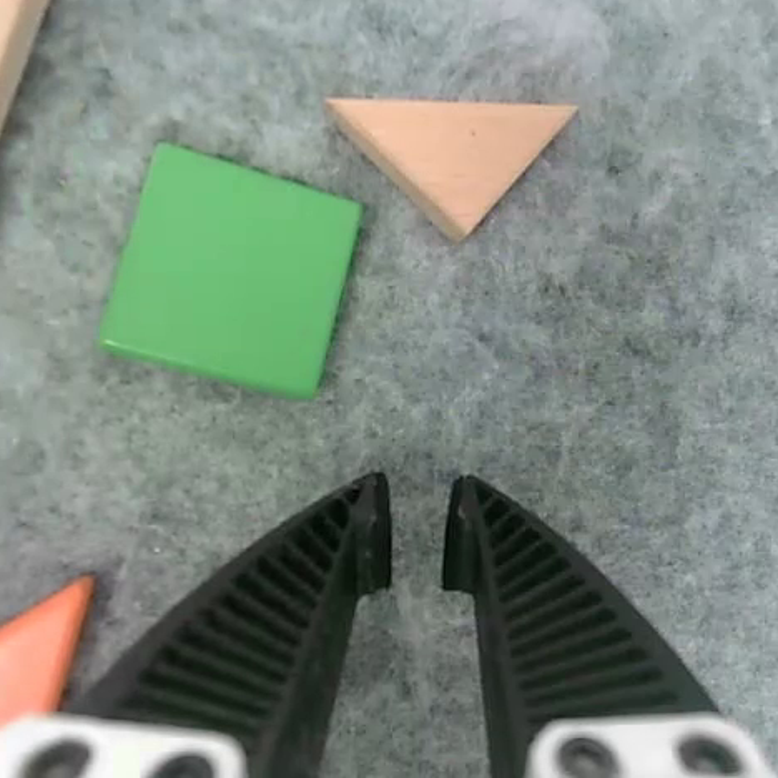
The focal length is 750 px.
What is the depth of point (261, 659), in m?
0.086
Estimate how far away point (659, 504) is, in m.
0.147
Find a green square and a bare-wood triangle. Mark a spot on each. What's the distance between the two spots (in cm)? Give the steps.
Green square: at (230, 271), depth ≈ 12.0 cm
Bare-wood triangle: at (453, 147), depth ≈ 13.3 cm
Offset in the image plane ≈ 4.3 cm
Depth offset = 13.3 − 12.0 = 1.3 cm
Straight-line distance = √(offset in the image plane² + depth offset²) = √(4.3² + 1.3²) = 4.5 cm
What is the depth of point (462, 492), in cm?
12.0
